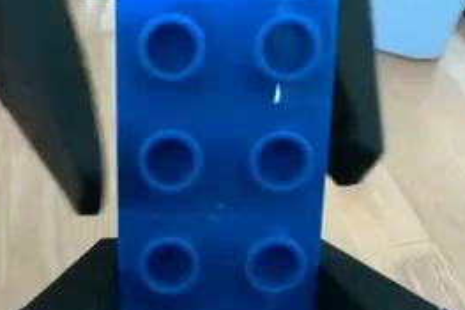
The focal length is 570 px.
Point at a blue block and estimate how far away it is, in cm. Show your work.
Location: (225, 52)
Edge pixels: (119, 189), (322, 189)
Size in pixels = 322 − 119 = 203 px
Physical size ≈ 3.0 cm
Depth = focal length × physical size / size in pixels = 570 × 3.0 / 203 = 8.4 cm
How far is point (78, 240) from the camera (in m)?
0.310
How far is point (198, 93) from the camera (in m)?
0.082
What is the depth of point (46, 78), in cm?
8.6
